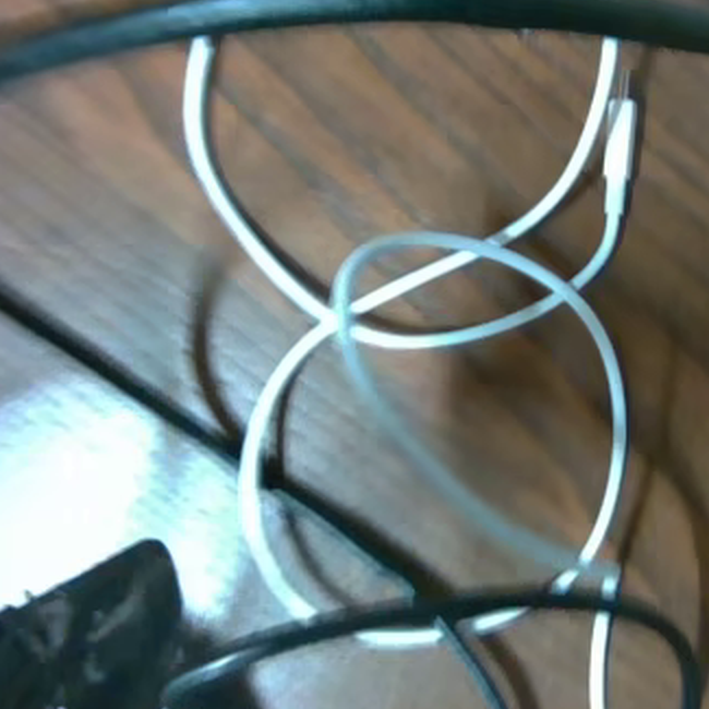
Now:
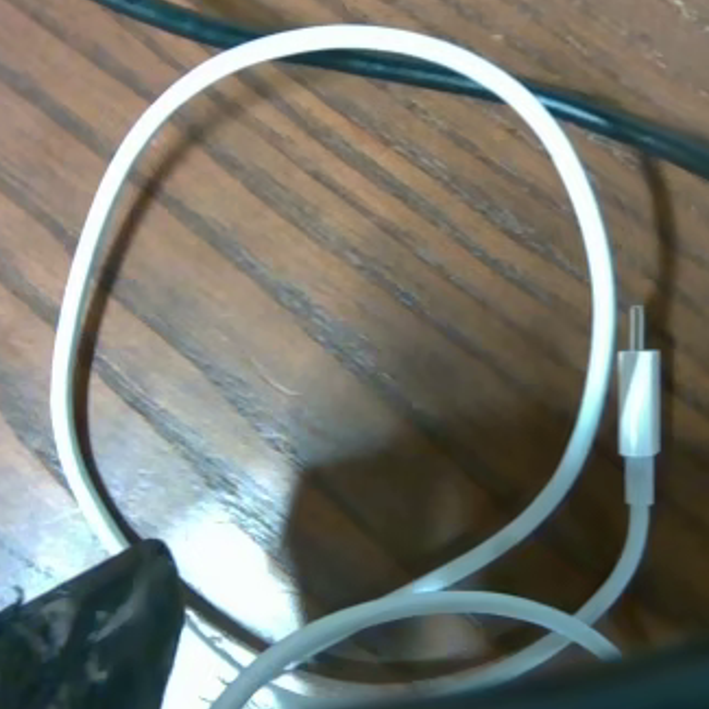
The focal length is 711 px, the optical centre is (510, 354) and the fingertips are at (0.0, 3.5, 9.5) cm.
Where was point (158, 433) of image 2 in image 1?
[269, 144]
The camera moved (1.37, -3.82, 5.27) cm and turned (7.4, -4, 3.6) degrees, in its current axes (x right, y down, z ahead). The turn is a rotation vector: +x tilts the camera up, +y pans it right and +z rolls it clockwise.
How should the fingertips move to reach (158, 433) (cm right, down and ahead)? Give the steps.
Same point in image 1: (269, 144)
Lens distortion: small
Corrected for the turn = (269, 144) rotated by (-7.4, 4, -3.6) degrees = (320, 257)
Shift in y = 257 - 433 = -176 px
Pixels from centre = 257 - 354 = -97 px
Depth = (focal length * move down - pixels from centre * move ahead) / shift = (711 * (-3.82) - (-97) * 5.27) / (-176) = (-2716.02 - (-511.19)) / (-176) = -2204.83 / (-176) = 12.5 cm
Right of the camera = (x - centre x) * depth / focal length = (158 - 510) * 12.5 / 711 = -6.2 cm
Down from the camera = (y - centre y) * depth / focal length = (433 - 354) * 12.5 / 711 = 1.4 cm
Offset = (right, down, depth) - fingertips = (-6.2, 1.4, 12.5) - (0.0, 3.5, 9.5) = (-6.2, -2.1, 3.0) cm
Is that point where the fingertips would close? no
